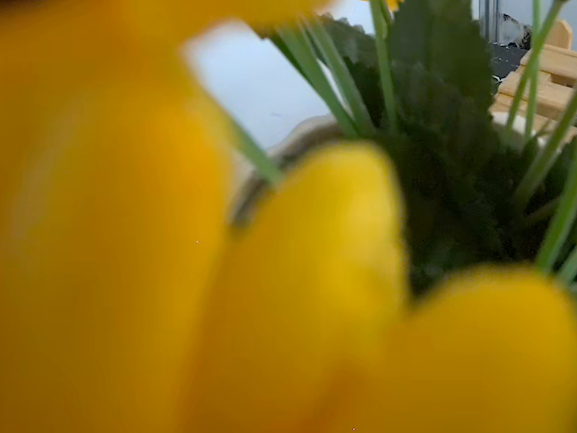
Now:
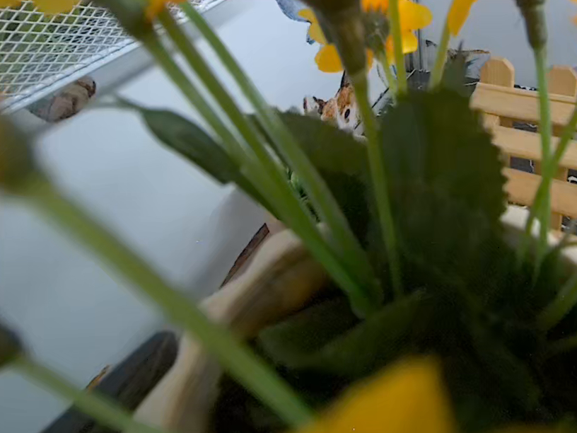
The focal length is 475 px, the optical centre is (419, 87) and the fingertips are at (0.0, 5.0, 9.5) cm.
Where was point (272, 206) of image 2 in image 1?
[308, 77]
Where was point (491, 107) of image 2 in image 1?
[545, 65]
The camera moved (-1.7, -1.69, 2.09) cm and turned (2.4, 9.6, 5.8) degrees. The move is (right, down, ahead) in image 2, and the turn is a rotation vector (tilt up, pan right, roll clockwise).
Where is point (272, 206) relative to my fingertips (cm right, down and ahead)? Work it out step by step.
In image 1: (308, 77)
Lens distortion: small, but non-square pixels can throw off triangulation
Depth by eye ≈ 8.2 cm
Right of the camera ≈ -2.5 cm
Down from the camera ≈ 1.9 cm
Offset = (right, down, depth) - fingertips = (-2.5, 1.9, 8.2) - (0.0, 5.0, 9.5) = (-2.5, -3.1, -1.3) cm
If I closed now, would that point be between the fingertips? no
